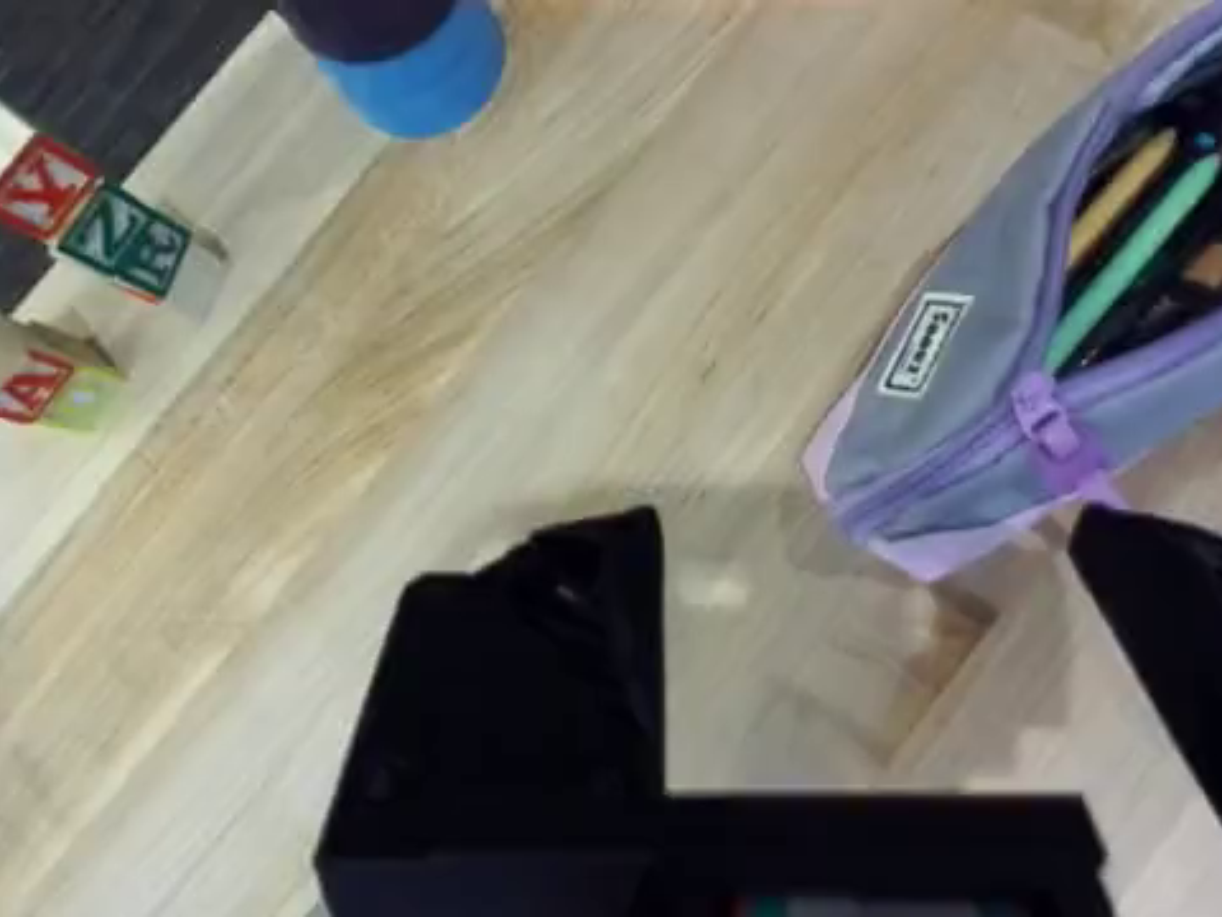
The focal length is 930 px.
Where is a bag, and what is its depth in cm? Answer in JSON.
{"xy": [961, 444], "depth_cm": 28.0}
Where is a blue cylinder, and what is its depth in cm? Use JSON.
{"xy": [413, 54], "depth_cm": 34.9}
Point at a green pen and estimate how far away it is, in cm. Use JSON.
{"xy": [1108, 284], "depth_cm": 31.9}
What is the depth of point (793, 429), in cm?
36.7
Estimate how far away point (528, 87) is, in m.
0.399
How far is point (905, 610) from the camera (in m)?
0.353
